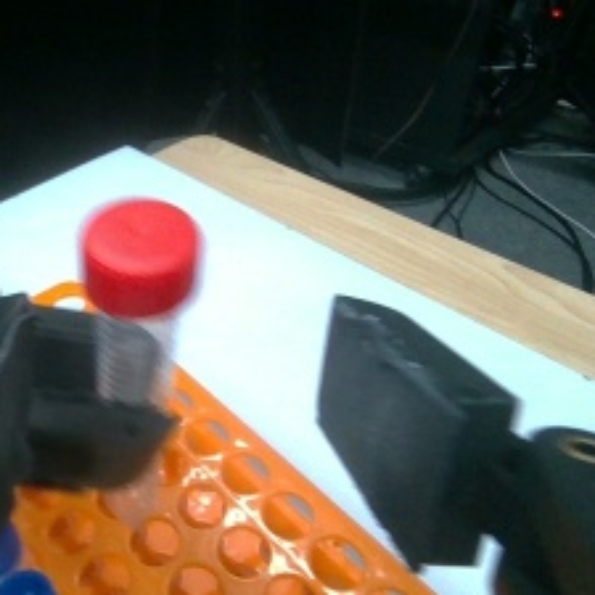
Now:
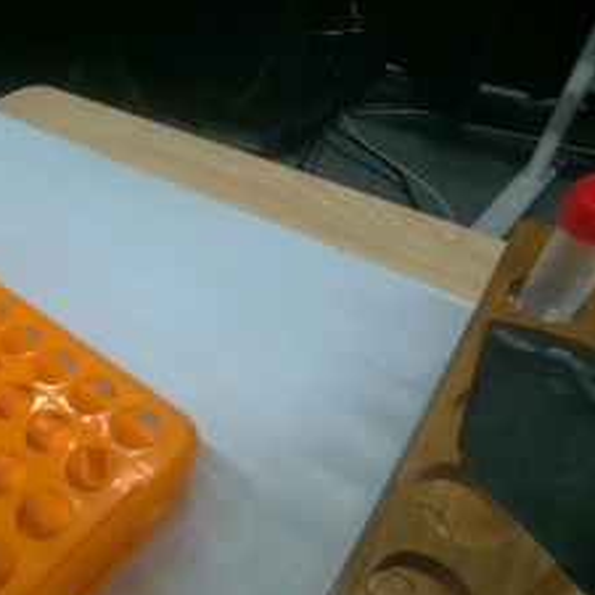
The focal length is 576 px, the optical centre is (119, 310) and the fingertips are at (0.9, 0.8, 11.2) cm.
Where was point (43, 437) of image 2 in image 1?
out of view
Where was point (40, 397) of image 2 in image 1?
[277, 555]
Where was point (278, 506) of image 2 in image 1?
out of view
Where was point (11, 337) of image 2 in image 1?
[234, 467]
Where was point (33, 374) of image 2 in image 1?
[264, 521]
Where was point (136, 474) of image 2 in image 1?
out of view
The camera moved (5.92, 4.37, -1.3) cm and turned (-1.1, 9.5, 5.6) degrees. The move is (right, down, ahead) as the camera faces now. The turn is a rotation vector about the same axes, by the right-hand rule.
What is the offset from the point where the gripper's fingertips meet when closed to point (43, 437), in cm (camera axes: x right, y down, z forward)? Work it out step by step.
Match in image 1: out of view, so can't triangulate
Depth by eye ≈ 21.0 cm
Right of the camera = (x − centre x) × depth ÷ focal length = (43 − 119) × 21.0 ÷ 576 = -2.8 cm
Down from the camera = (y − centre y) × depth ÷ focal length = (437 − 310) × 21.0 ÷ 576 = 4.6 cm
From the fingertips = (right, down, depth) − fingertips = (-2.8, 4.6, 21.0) − (0.9, 0.8, 11.2) = (-3.7, 3.8, 9.8) cm
Between the fingers? no
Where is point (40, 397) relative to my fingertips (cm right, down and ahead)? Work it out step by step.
Match in image 1: (277, 555)
Lens distortion: small
Corrected for the turn = (277, 555) rotated by (1.1, -9.5, -5.6) degrees = (199, 523)
Disparity in x = 199 − 40 = 159 px
Pixels from centre = 199 − 119 = 80 px
Depth = (focal length × move right − pixels from centre × move ahead) ÷ disparity = (576 × 5.92 − 80 × (-1.3)) ÷ 159 = (3409.92 − (-104)) ÷ 159 = 3513.92 ÷ 159 = 22.1 cm
Right of the camera = (x − centre x) × depth ÷ focal length = (40 − 119) × 22.1 ÷ 576 = -3.0 cm
Down from the camera = (y − centre y) × depth ÷ focal length = (397 − 310) × 22.1 ÷ 576 = 3.3 cm
From the fingertips = (right, down, depth) − fingertips = (-3.0, 3.3, 22.1) − (0.9, 0.8, 11.2) = (-3.9, 2.5, 10.9) cm
Between the fingers? no
